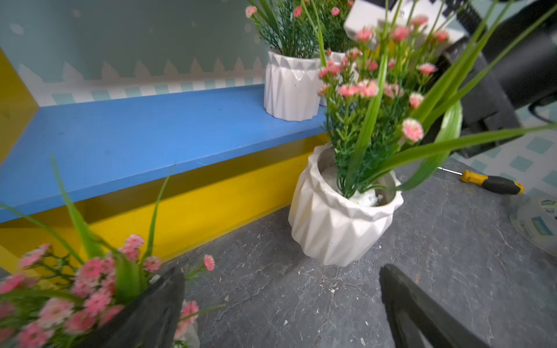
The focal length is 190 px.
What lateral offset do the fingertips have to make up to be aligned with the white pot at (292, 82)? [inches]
right 0.6 inches
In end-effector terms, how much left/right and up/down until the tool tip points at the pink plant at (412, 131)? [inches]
right 2.6 inches, then up 2.4 inches
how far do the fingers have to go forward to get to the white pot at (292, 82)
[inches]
8.7 inches
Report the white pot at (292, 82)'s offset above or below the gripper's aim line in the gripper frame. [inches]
up 2.6 inches
